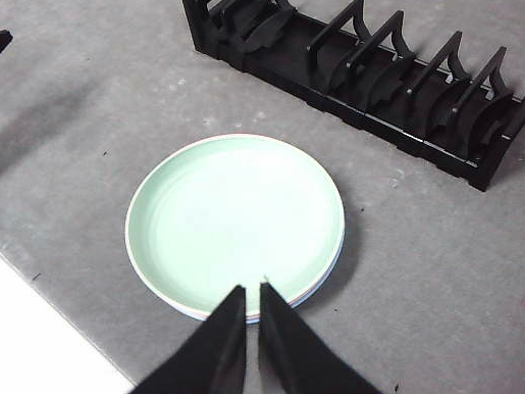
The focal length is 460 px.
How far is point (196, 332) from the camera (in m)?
0.094
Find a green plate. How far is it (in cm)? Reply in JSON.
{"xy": [244, 210], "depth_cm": 46.1}
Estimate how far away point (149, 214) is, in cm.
45.4
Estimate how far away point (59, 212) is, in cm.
49.9
